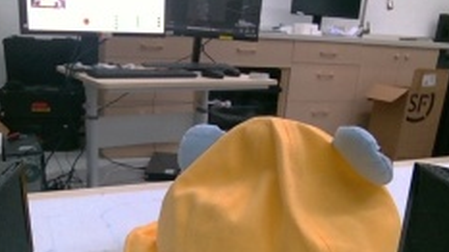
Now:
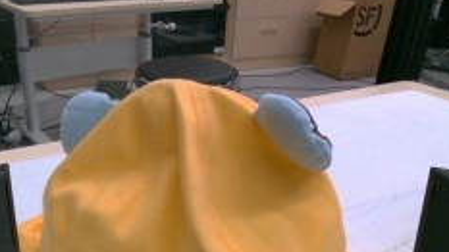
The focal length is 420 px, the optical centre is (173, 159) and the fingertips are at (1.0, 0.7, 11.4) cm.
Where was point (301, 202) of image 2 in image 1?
[368, 210]
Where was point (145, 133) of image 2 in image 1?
[248, 153]
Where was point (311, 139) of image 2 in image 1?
[377, 156]
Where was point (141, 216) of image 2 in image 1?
[248, 208]
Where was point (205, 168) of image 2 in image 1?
[296, 177]
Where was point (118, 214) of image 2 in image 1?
[230, 205]
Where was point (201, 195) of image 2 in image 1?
[295, 194]
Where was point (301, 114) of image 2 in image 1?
[370, 138]
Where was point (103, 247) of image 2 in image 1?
[219, 228]
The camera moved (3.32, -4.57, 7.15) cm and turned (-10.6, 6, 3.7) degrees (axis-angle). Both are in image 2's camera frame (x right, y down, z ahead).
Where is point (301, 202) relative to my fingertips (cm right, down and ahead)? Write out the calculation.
Match in image 1: (368, 210)
Lens distortion: small
Corrected for the turn = (368, 210) rotated by (10.6, -6, -3.7) degrees = (317, 121)
Parallax in y = 121 - 202 = -81 px
Pixels from centre = 121 - 159 = -38 px
Depth = (focal length * move down - pixels from centre * move ahead) / parallax = (420 * (-4.57) - (-38) * 7.15) / (-81) = (-1919.4 - (-271.7)) / (-81) = -1647.7 / (-81) = 20.3 cm
Right of the camera = (x - centre x) * depth / focal length = (301 - 173) * 20.3 / 420 = 6.2 cm
Down from the camera = (y - centre y) * depth / focal length = (202 - 159) * 20.3 / 420 = 2.1 cm
Offset = (right, down, depth) - fingertips = (6.2, 2.1, 20.3) - (1.0, 0.7, 11.4) = (5.2, 1.4, 8.9) cm
Between the fingers? no
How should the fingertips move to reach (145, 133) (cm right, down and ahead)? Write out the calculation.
Match in image 1: (248, 153)
Lens distortion: small
Corrected for the turn = (248, 153) rotated by (10.6, -6, -3.7) degrees = (201, 71)
Parallax in y = 71 - 133 = -62 px
Pixels from centre = 71 - 159 = -88 px
Depth = (focal length * move down - pixels from centre * move ahead) / parallax = (420 * (-4.57) - (-88) * 7.15) / (-62) = (-1919.4 - (-629.2)) / (-62) = -1290.2 / (-62) = 20.8 cm
Right of the camera = (x - centre x) * depth / focal length = (145 - 173) * 20.8 / 420 = -1.4 cm
Down from the camera = (y - centre y) * depth / focal length = (133 - 159) * 20.8 / 420 = -1.3 cm
Offset = (right, down, depth) - fingertips = (-1.4, -1.3, 20.8) - (1.0, 0.7, 11.4) = (-2.4, -2.0, 9.4) cm
Between the fingers? no
